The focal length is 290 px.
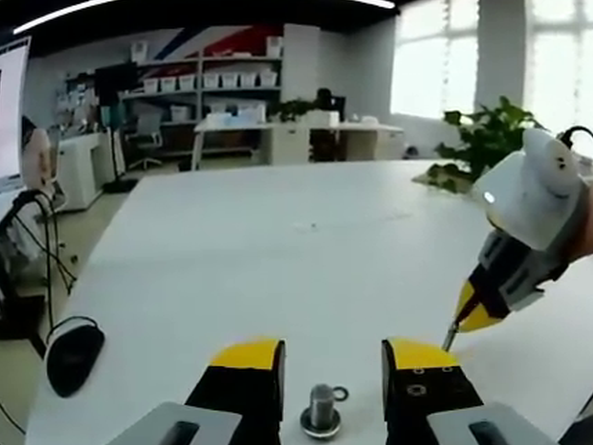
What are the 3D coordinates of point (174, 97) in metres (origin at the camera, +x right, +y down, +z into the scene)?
(-2.270, -2.222, 4.666)

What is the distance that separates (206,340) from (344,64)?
6.098 m

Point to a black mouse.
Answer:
(75, 358)

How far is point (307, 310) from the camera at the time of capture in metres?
0.383

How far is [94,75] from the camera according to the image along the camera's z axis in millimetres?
2891

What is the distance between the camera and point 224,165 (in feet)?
13.536

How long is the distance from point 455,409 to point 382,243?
512 mm

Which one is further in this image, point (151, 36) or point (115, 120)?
point (151, 36)

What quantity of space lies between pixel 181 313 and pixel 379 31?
5.312m

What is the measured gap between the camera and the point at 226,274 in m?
0.461

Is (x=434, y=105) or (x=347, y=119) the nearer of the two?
(x=434, y=105)

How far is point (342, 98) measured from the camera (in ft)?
12.102

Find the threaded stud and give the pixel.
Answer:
[319, 401]

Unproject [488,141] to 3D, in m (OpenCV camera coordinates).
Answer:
(0.613, -0.259, 0.770)

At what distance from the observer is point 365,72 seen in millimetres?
4776

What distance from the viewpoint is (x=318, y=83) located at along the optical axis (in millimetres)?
5300

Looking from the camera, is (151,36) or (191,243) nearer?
(191,243)

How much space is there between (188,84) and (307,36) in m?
2.445

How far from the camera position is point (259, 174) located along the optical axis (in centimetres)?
101.7
